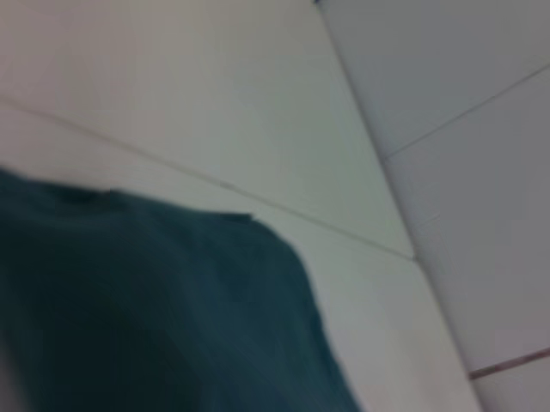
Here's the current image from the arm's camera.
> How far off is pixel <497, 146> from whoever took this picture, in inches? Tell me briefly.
Pixel <497, 146> lies at roughly 31.4 inches from the camera.
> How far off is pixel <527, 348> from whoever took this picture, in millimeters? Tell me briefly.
In this image, the depth of pixel <527, 348> is roughly 730 millimeters.
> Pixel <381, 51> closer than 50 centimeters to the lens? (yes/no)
No
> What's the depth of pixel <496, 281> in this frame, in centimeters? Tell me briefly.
The z-distance from the camera to pixel <496, 281> is 77.0 centimeters.
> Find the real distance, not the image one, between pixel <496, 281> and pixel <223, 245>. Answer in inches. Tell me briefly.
The 3D distance between pixel <496, 281> and pixel <223, 245> comes to 20.3 inches.
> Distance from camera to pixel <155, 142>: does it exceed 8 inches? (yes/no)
Yes
